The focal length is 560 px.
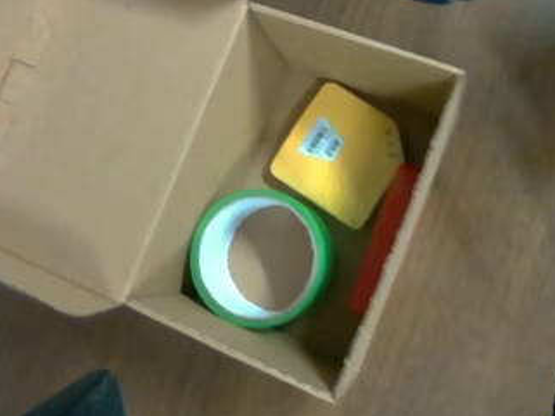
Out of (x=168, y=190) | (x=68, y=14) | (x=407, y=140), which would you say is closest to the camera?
(x=168, y=190)

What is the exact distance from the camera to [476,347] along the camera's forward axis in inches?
14.48

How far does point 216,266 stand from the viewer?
1.321ft

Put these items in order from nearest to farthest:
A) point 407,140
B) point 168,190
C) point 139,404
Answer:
1. point 168,190
2. point 407,140
3. point 139,404

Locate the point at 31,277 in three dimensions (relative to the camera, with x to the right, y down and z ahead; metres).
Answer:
(-0.134, 0.038, 0.329)

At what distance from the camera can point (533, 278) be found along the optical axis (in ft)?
1.19

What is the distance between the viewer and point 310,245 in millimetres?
403

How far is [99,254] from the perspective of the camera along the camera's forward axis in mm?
338

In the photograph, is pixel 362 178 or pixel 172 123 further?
pixel 362 178

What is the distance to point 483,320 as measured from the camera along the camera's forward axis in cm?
36.8

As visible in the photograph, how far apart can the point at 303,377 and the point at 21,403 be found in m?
0.26

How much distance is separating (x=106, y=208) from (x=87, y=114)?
5.8 centimetres

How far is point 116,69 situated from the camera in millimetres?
347

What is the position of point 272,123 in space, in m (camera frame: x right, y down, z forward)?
(-0.003, -0.063, 0.422)

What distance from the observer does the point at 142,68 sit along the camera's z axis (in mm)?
343

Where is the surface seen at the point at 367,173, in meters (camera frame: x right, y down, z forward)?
(0.063, -0.024, 0.383)

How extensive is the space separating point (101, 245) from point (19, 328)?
0.18 m

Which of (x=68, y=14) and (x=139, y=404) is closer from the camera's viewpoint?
(x=68, y=14)

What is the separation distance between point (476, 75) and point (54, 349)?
380mm

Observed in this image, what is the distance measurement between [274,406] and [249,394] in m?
0.02

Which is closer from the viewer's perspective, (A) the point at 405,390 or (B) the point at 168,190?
(B) the point at 168,190

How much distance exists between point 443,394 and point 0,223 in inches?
11.83

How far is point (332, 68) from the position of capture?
1.244ft
